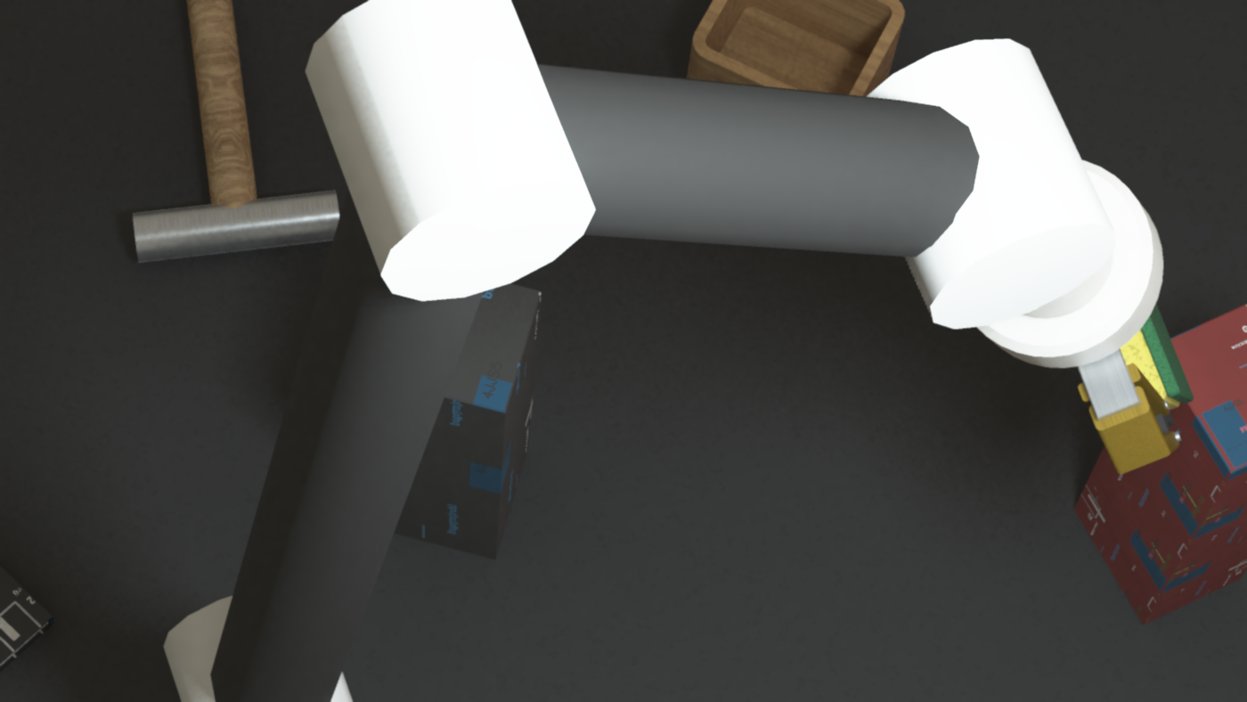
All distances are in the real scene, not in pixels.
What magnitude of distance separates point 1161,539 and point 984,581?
117 mm

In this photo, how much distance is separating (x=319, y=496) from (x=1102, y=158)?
0.706 metres

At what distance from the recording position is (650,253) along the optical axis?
182.8 centimetres

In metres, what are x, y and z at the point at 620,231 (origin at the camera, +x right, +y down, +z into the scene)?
(-0.001, -0.041, 1.149)

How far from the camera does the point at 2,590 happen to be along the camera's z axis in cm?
171.4

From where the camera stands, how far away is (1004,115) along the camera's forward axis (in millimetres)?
1220

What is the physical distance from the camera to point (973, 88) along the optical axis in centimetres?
122.4

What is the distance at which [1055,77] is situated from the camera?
6.201ft

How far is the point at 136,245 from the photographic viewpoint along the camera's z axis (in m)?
1.787

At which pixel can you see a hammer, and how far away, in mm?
(229,166), 1807 mm

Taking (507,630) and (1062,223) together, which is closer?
(1062,223)

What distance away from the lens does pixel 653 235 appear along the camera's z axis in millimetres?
1159

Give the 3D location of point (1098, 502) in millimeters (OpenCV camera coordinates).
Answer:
(249, 79, 1740)

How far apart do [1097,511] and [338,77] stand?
750 millimetres

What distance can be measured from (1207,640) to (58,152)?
26.65 inches

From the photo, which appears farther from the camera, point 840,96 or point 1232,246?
point 1232,246

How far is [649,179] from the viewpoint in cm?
113.3
